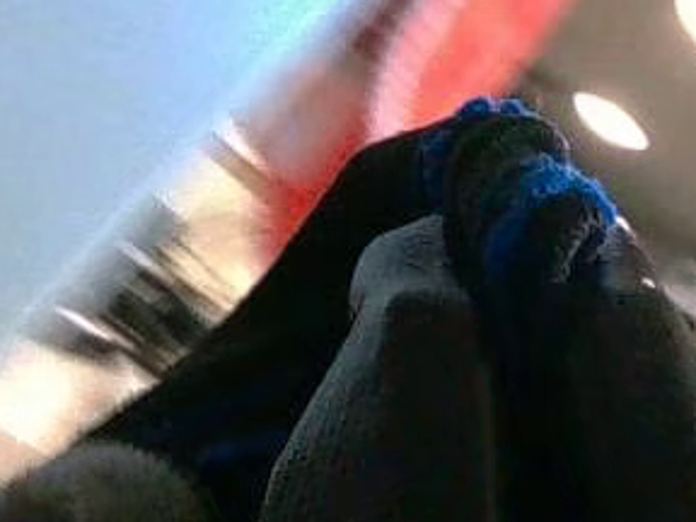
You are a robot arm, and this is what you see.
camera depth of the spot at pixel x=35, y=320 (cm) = 34.5
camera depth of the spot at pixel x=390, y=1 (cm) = 42.8
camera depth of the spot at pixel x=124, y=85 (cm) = 32.5
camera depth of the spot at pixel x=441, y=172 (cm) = 10.0
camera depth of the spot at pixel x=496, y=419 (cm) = 6.6
